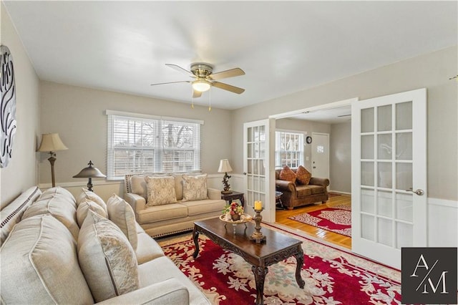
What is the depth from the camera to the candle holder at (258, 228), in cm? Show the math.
Edges: (255, 209), (259, 243)
Actual size across the view ≈ 34.9 cm
Size in the image = √((259 − 255)² + (243 − 209)²) = 34 px
Focal length ≈ 220 px
Distance = focal length × actual size / size in the image = 220 × 34.9 / 34 = 225.8 cm
